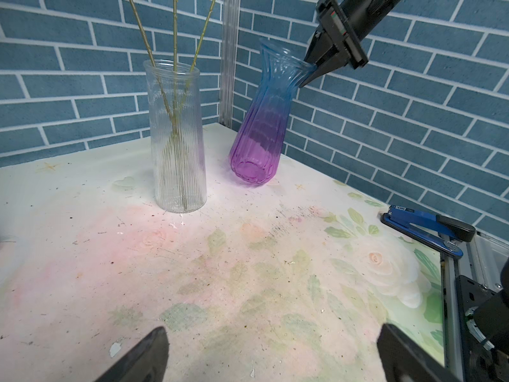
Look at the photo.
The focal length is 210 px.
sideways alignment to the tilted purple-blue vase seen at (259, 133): left: 2.7cm
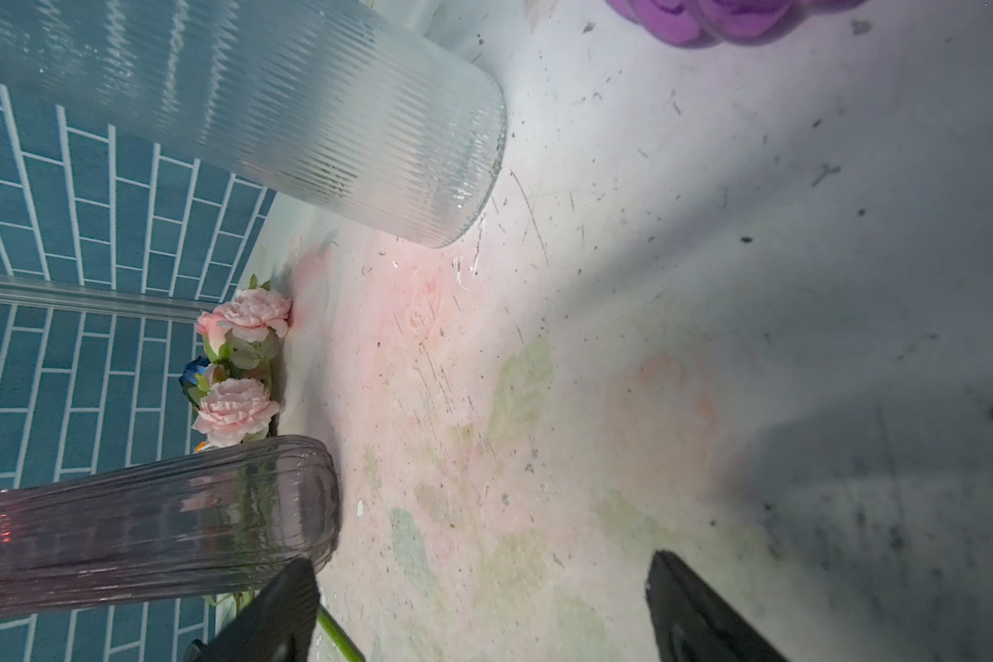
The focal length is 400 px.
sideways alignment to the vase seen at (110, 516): left: 22.4cm
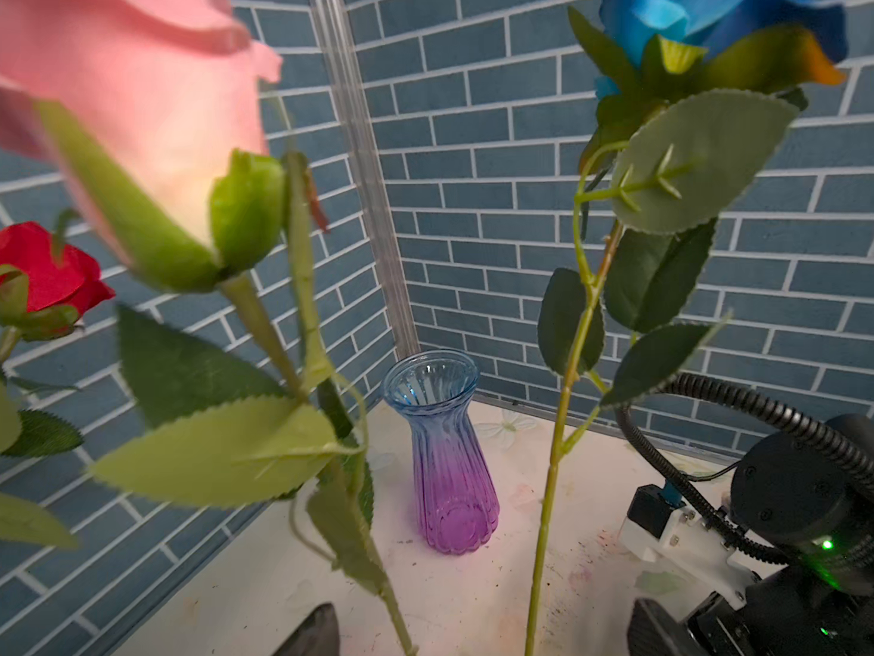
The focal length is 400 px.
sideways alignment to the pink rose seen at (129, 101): left: 6.6cm
